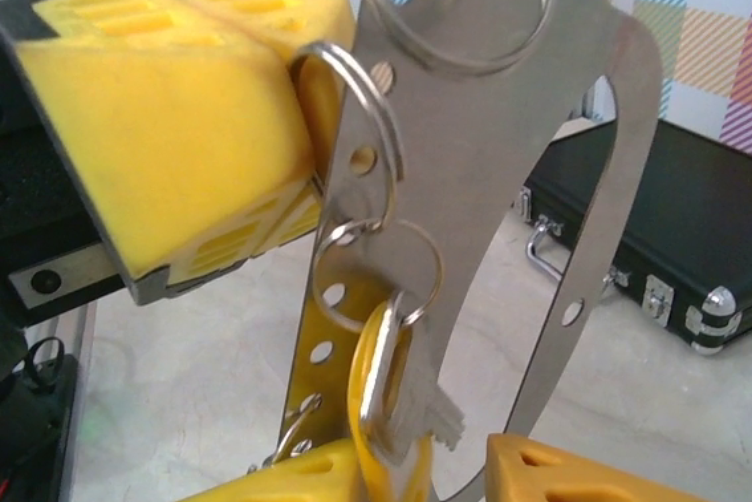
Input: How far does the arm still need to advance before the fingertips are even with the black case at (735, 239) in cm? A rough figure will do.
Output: The black case at (735, 239) is 32cm ahead.
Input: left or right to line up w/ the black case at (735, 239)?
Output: Right, judging by the image.
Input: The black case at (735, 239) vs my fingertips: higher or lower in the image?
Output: The black case at (735, 239) is higher in the image.
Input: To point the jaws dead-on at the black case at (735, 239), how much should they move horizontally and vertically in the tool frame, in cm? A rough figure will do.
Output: Move 26cm right and 9cm down.
